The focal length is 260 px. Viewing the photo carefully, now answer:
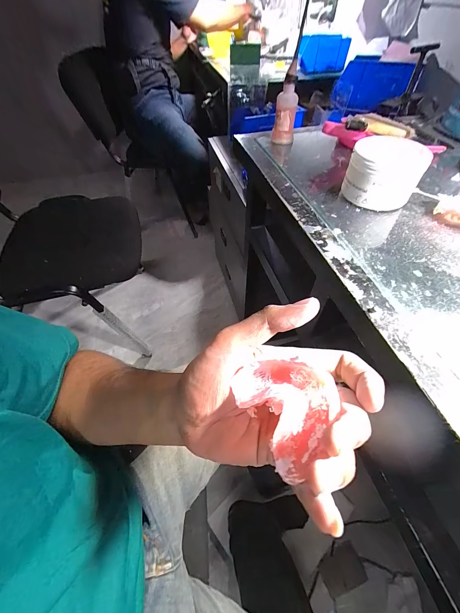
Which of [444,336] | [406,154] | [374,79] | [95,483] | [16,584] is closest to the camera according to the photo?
[16,584]

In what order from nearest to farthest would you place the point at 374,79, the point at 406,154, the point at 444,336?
the point at 444,336 < the point at 406,154 < the point at 374,79

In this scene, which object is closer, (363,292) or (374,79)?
(363,292)

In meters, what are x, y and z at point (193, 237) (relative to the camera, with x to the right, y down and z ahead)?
(-0.255, -0.476, 1.783)

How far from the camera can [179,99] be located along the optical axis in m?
1.477

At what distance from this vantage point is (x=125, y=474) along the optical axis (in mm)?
318

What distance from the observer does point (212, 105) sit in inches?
41.39

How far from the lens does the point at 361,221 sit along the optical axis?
34.0 centimetres

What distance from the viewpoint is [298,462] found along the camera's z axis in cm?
14.0

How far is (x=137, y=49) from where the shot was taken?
1118 mm

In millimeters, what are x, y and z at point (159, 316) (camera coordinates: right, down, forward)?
(-348, 49, 1278)

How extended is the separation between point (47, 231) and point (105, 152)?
87.6 centimetres

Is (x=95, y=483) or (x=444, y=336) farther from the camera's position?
(x=95, y=483)

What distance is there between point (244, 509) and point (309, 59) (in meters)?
1.354

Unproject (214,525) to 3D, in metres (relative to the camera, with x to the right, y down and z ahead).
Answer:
(-0.047, 0.653, 0.771)

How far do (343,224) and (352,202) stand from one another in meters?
0.047

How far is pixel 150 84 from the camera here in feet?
3.988

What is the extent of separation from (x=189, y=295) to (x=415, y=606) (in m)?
1.243

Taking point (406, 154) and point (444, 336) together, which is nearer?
point (444, 336)

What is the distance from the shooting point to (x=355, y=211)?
13.94 inches

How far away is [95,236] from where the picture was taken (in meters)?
0.862

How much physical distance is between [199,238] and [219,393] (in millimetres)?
1711

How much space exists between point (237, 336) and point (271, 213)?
1.586 ft
